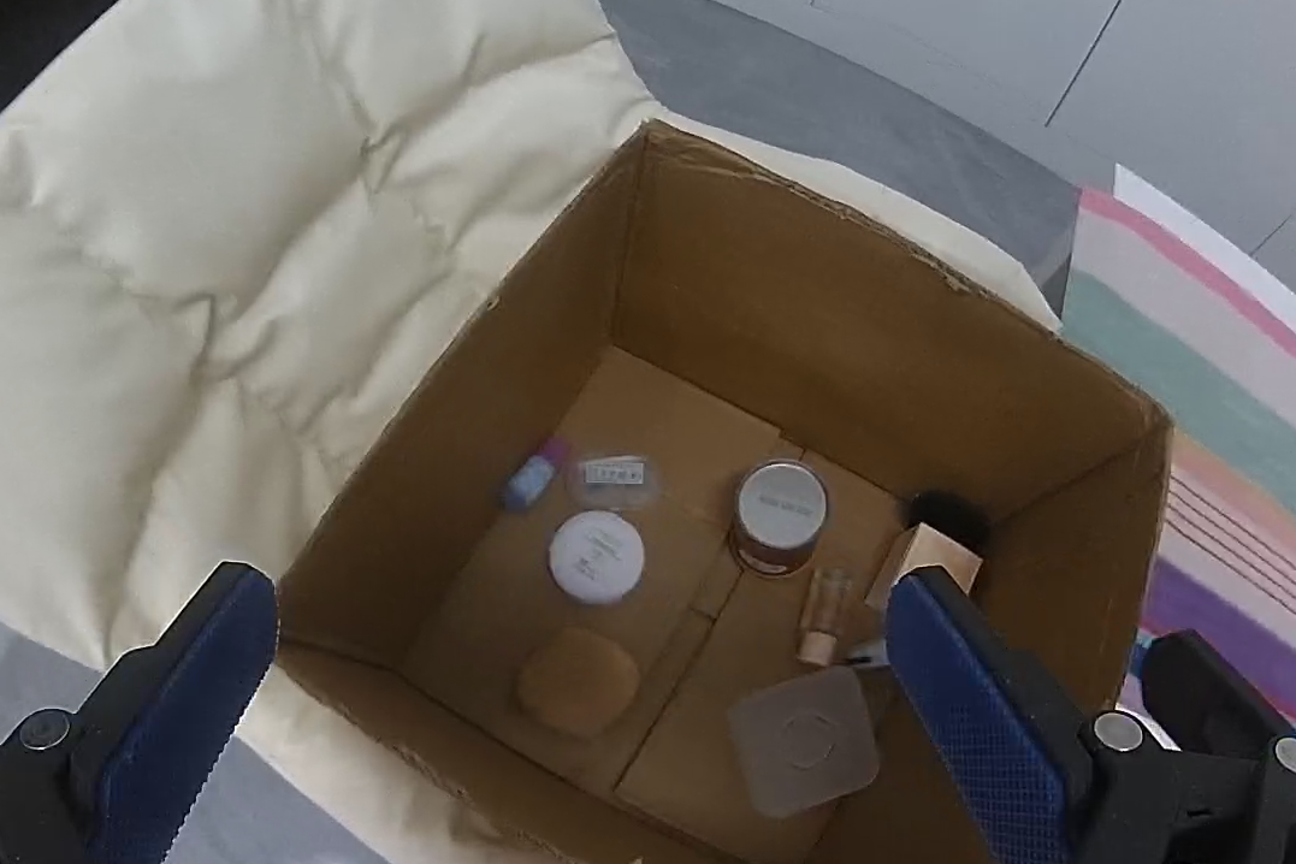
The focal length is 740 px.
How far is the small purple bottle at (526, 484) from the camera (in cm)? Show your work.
Actual size ~ 5.8 cm
Endpoints: (505, 509), (564, 443)
Size in pixels = sqrt((564 - 505)**2 + (509 - 443)**2) = 89 px
Depth = focal length * actual size / size in pixels = 740 * 5.8 / 89 = 48.2 cm
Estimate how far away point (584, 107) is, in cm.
45.2
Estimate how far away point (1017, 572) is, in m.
0.358
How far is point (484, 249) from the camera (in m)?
0.488
